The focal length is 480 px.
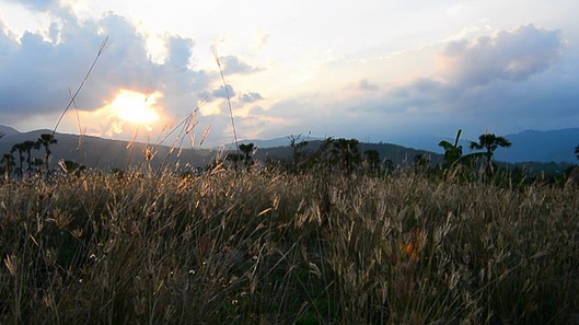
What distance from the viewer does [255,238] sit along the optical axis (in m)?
4.25

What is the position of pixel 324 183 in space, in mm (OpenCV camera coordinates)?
(388, 233, 5393)

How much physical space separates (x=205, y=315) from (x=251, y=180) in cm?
415

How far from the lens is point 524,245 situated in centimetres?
349

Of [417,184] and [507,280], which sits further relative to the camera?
[417,184]

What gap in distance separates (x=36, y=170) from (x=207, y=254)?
363 cm

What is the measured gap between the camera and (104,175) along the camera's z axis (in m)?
6.59

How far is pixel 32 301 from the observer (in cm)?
203

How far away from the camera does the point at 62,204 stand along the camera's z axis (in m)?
4.47

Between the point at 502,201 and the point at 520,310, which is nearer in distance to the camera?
the point at 520,310

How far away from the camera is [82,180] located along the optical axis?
547 centimetres

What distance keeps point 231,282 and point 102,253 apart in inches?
25.0

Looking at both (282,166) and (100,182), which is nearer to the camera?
(100,182)

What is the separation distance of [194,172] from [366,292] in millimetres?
4161

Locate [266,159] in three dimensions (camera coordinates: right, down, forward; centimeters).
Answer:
(-47, -6, 979)

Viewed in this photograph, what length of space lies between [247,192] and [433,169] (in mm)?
4846

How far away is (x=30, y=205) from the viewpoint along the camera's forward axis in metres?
2.22

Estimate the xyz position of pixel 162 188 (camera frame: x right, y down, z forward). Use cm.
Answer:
(-105, 22, 395)

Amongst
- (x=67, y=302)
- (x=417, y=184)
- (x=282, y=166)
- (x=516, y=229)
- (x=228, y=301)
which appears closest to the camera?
(x=67, y=302)

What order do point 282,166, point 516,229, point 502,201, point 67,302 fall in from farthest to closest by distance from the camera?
point 282,166 → point 502,201 → point 516,229 → point 67,302

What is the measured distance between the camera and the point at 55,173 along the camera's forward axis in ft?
19.2

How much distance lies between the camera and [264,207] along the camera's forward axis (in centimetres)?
506

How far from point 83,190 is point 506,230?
3.97 metres
